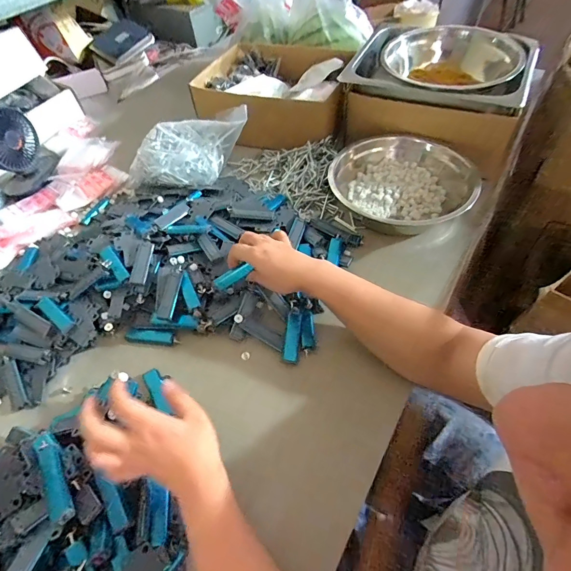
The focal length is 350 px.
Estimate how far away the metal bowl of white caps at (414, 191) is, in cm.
63.6
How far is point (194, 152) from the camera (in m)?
0.68
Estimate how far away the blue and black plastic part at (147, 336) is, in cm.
53.1
